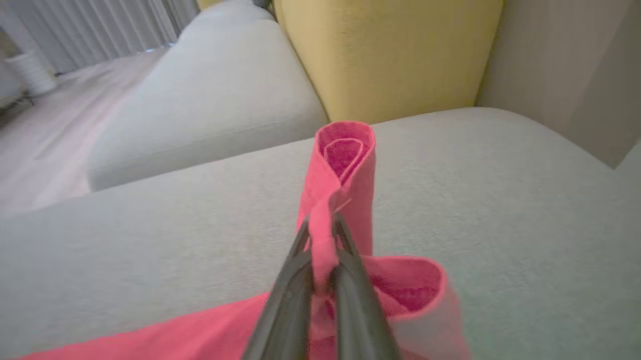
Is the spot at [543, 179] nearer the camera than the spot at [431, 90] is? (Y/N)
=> Y
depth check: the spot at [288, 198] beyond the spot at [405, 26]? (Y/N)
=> N
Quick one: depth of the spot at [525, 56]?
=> 40.5 centimeters
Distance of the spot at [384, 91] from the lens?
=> 46.1 centimeters
